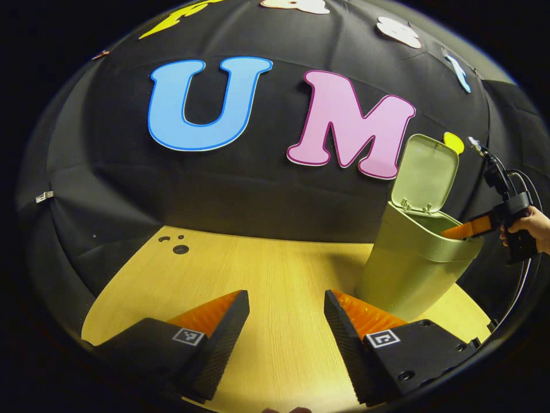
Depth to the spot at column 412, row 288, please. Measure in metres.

The spot at column 412, row 288 sits about 0.221 m away.

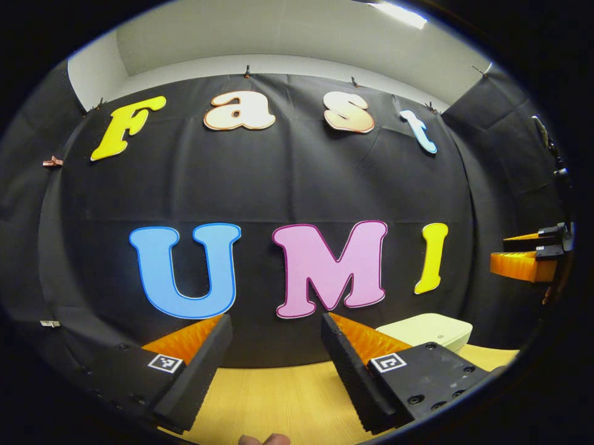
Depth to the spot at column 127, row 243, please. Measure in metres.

The spot at column 127, row 243 sits about 0.418 m away.

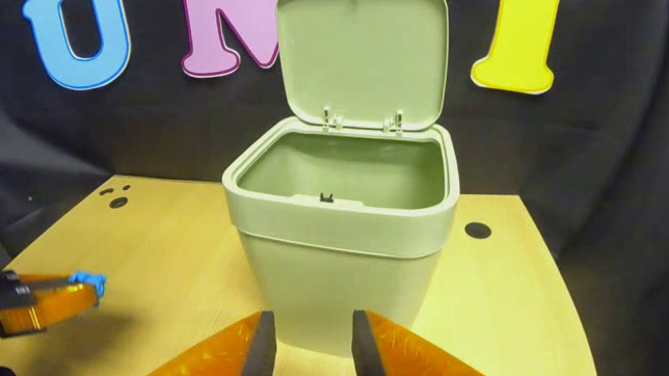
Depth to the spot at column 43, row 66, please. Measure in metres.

The spot at column 43, row 66 sits about 0.501 m away.

